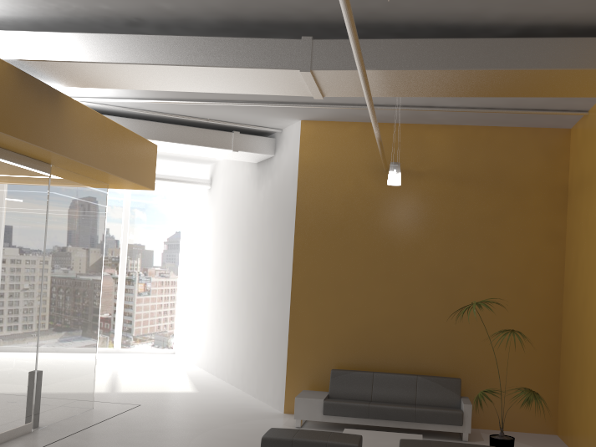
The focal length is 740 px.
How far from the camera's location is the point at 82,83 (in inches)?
326

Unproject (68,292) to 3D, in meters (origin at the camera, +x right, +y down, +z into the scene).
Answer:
(-3.03, 0.92, 9.90)

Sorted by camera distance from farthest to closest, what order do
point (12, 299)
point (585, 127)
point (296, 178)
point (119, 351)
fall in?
1. point (119, 351)
2. point (296, 178)
3. point (585, 127)
4. point (12, 299)

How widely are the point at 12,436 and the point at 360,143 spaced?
20.6ft

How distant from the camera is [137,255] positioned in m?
18.5

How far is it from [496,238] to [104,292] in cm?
1065

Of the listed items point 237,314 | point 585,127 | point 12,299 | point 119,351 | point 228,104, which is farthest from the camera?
point 119,351

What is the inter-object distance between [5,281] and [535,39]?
614cm

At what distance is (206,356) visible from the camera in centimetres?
1571

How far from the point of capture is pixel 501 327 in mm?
10781

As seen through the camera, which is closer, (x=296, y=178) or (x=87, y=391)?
(x=87, y=391)

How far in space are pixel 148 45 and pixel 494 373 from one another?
22.2ft

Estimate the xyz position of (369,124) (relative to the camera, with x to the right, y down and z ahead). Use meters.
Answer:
(1.10, -1.51, 11.35)

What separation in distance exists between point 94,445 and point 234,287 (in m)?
5.93

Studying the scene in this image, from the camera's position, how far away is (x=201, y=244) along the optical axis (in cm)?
1690

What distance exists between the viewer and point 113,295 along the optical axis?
1824 centimetres

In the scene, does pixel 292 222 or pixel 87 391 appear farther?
pixel 292 222

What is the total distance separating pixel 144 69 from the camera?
7497 mm

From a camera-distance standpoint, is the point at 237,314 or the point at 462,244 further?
the point at 237,314

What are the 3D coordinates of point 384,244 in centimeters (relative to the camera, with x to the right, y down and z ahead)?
(131, 32, 1115)

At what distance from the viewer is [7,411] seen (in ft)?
28.0

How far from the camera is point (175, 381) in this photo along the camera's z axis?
45.8 ft

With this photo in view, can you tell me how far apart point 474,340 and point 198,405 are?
171 inches
